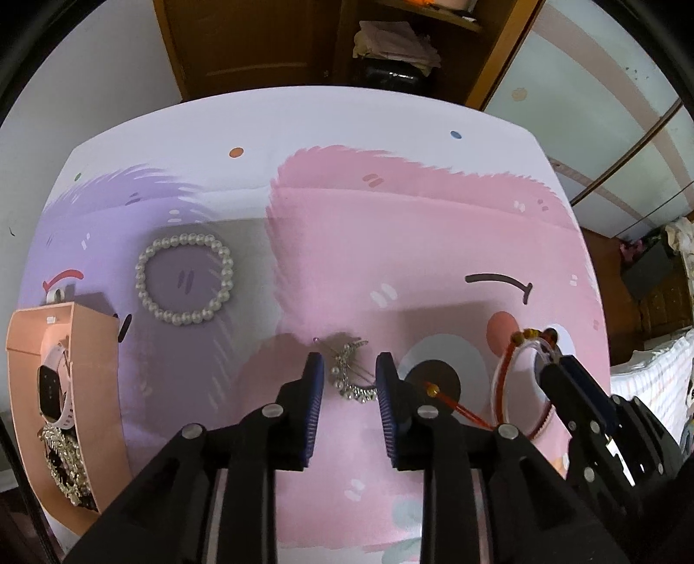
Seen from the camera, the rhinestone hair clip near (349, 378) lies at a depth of fifteen centimetres.
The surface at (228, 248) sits sixteen centimetres from the camera.
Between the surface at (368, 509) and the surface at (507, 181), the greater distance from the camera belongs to the surface at (507, 181).
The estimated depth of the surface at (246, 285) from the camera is sixteen centimetres.
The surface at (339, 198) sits eighteen centimetres from the camera.
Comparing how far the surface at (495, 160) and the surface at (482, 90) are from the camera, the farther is the surface at (482, 90).
